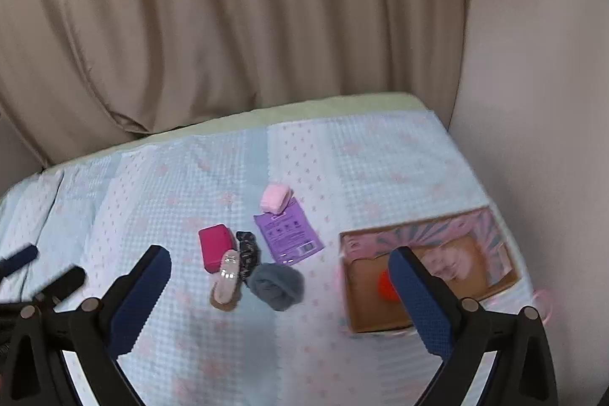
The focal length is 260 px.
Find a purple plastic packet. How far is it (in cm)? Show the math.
Location: (292, 240)
Opposite edges: (267, 243), (308, 222)
Size in the image = √((308 - 267)² + (243 - 222)²) = 46 px
Physical size ≈ 9.7 cm
Depth = focal length · physical size / size in the image = 260 · 9.7 / 46 = 54.8 cm
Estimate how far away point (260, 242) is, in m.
0.535
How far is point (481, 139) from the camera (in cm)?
64.7
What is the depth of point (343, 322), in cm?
39.0
